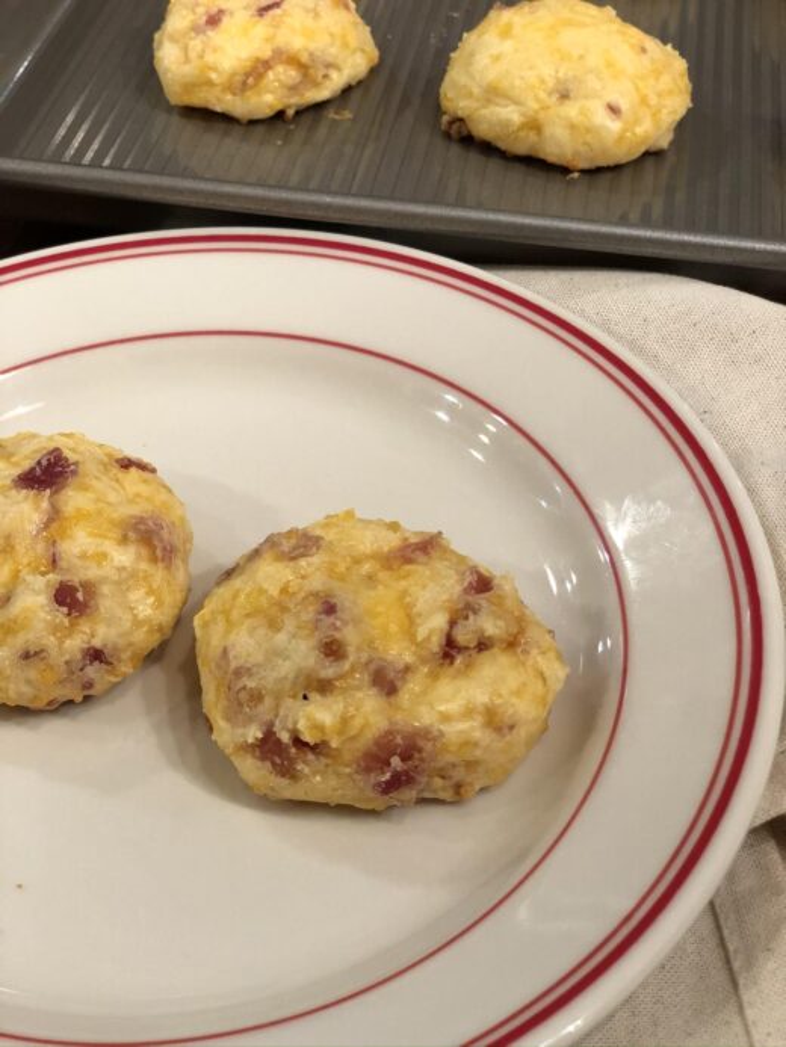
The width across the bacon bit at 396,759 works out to 13 millimetres.
